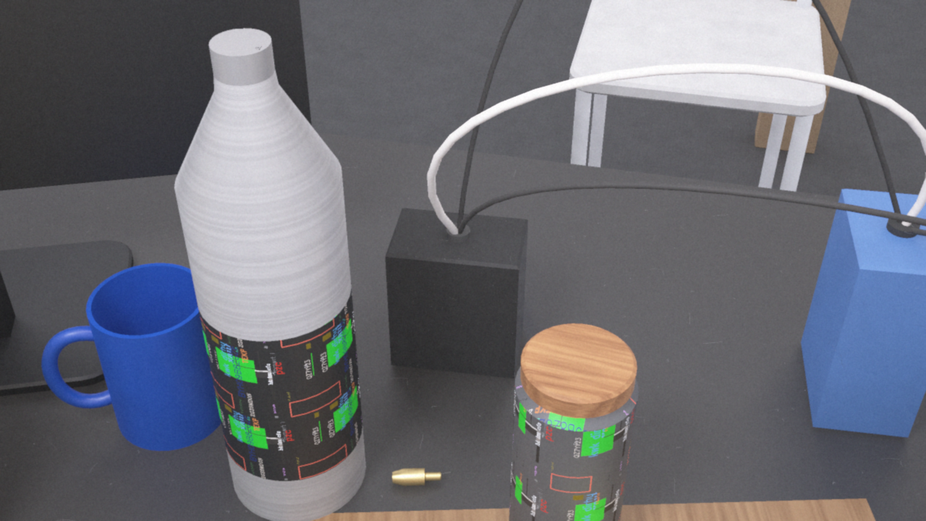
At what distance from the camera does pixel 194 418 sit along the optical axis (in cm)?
71.1

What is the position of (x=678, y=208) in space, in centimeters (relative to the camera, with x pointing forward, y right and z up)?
(94.6, 19.3, 4.7)

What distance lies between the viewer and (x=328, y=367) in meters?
0.606

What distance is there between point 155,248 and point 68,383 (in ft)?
0.560

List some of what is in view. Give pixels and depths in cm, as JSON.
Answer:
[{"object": "bottle", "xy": [273, 289], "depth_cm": 55.4}, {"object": "jar", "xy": [572, 425], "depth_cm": 56.0}]

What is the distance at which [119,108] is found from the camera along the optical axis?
0.725 metres

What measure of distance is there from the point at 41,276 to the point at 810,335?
60.0cm

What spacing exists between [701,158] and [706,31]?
21.69 inches

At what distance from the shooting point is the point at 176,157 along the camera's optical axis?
75.6cm

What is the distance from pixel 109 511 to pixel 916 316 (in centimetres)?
52.6

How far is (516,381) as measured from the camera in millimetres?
588

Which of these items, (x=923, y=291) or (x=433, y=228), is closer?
(x=923, y=291)

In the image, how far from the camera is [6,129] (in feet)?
2.362

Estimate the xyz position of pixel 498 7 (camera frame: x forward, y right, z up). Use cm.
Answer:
(315.2, 10.5, 75.4)

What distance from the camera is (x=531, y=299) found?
84.5cm

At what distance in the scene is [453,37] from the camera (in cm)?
299.5

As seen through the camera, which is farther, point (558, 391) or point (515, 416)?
point (515, 416)

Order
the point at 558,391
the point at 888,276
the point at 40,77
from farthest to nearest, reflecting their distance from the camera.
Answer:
the point at 40,77 → the point at 888,276 → the point at 558,391
